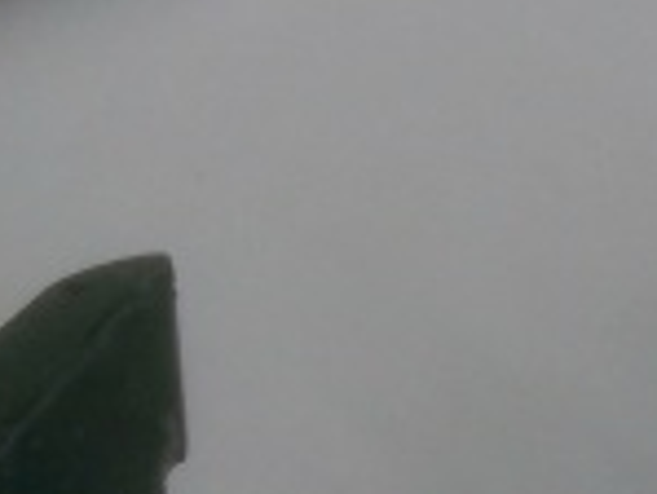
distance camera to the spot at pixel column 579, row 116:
28 centimetres.
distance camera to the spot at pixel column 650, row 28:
30 centimetres.
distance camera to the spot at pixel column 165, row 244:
27 centimetres.
